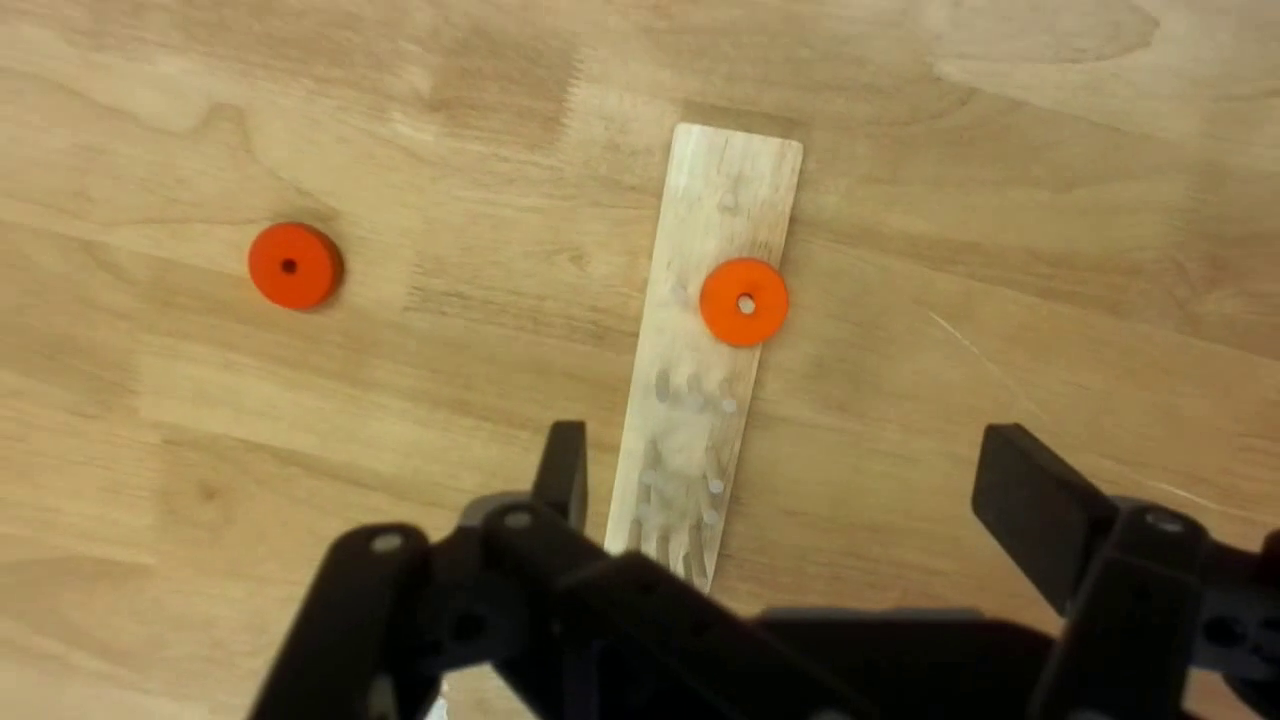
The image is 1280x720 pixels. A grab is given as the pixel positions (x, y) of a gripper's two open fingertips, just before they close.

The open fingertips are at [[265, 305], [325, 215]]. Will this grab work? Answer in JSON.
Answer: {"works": true}

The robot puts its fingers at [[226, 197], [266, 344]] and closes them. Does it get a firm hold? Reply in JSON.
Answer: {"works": false, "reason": "slips"}

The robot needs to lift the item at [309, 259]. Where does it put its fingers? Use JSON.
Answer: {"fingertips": [[273, 199], [326, 327]]}

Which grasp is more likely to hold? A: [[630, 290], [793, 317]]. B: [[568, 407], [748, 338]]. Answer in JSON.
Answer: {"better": "A", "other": "finger_hits_object"}

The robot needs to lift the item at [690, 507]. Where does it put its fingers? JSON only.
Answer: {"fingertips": [[651, 390], [805, 260]]}

